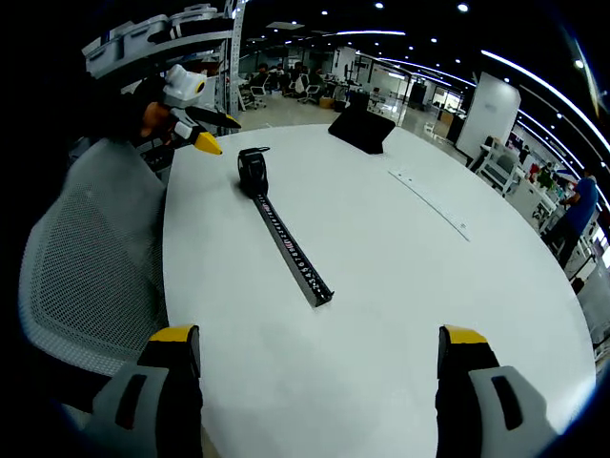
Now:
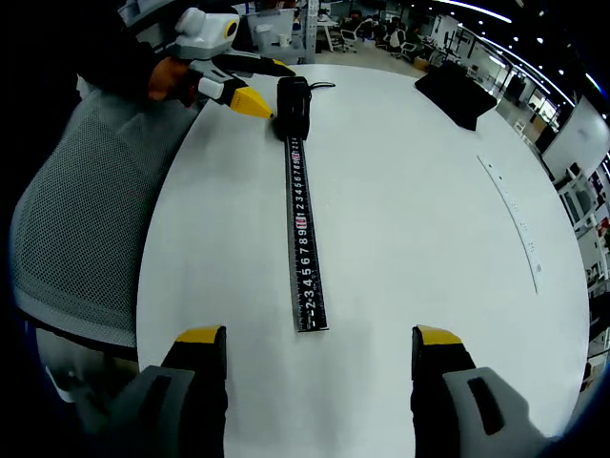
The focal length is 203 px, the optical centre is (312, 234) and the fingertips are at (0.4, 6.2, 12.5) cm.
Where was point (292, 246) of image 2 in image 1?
[289, 258]
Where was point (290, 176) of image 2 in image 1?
[268, 220]
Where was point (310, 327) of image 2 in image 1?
[322, 301]
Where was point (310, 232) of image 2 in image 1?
[297, 248]
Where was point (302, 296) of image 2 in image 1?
[309, 283]
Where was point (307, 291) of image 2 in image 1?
[310, 279]
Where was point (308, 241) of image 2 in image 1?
[298, 254]
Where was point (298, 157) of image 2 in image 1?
[268, 207]
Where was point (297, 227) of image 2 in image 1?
[288, 247]
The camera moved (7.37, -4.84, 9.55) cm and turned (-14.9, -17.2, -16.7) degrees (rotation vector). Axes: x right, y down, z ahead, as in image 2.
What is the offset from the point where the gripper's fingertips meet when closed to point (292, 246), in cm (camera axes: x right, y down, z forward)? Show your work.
Match in image 1: (289, 258)
Lens distortion: small
Corrected for the turn = (289, 258) rotated by (14.9, 17.2, 16.7) degrees = (352, 207)
Disparity in x = 352 - 292 = 60 px
Pixels from centre = 352 - 312 = 40 px
Depth = (focal length · move right - pixels from centre · move ahead) / disparity = (203 · 7.37 - 40 · 9.55) / 60 = (1496.11 - 382) / 60 = 1114.11 / 60 = 18.6 cm
Right of the camera = (x - centre x) · depth / focal length = (292 - 312) · 18.6 / 203 = -1.8 cm
Down from the camera = (y - centre y) · depth / focal length = (246 - 234) · 18.6 / 203 = 1.1 cm
From the fingertips = (right, down, depth) - fingertips = (-1.8, 1.1, 18.6) - (0.4, 6.2, 12.5) = (-2.2, -5.1, 6.1) cm
Between the fingers? no
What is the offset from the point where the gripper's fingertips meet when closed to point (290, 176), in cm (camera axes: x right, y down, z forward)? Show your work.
Match in image 1: (268, 220)
Lens distortion: small
Corrected for the turn = (268, 220) rotated by (14.9, 17.2, 16.7) degrees = (343, 162)
Disparity in x = 343 - 290 = 53 px
Pixels from centre = 343 - 312 = 31 px
Depth = (focal length · move right - pixels from centre · move ahead) / disparity = (203 · 7.37 - 31 · 9.55) / 53 = (1496.11 - 296.05) / 53 = 1200.06 / 53 = 22.6 cm
Right of the camera ≈ -2.6 cm
Down from the camera ≈ -6.6 cm
From the fingertips = (right, down, depth) - fingertips = (-2.6, -6.6, 22.6) - (0.4, 6.2, 12.5) = (-3.0, -12.8, 10.1) cm
Between the fingers? no
